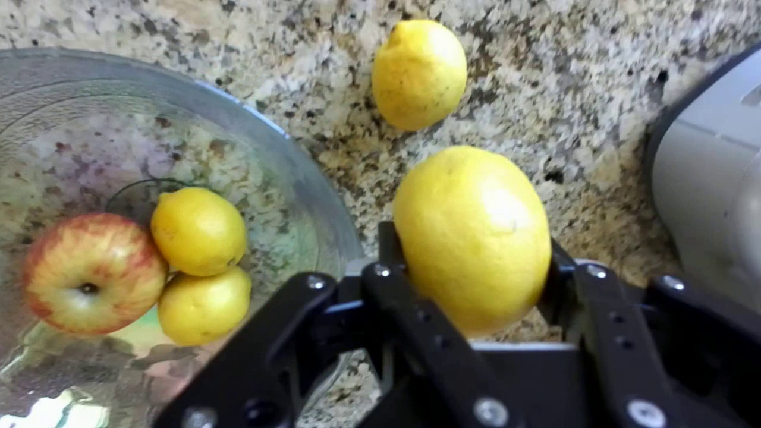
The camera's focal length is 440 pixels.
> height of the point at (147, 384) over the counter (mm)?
33 mm
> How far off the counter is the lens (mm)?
325 mm
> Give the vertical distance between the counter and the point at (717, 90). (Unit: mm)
37 mm
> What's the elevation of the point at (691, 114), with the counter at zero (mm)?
36 mm
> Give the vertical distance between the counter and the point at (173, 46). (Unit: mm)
0 mm
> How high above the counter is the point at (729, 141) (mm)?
78 mm
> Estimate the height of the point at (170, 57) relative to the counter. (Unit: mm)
0 mm
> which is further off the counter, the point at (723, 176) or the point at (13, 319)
The point at (723, 176)
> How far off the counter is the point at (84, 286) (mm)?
72 mm
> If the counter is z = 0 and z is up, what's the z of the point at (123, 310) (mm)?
78 mm
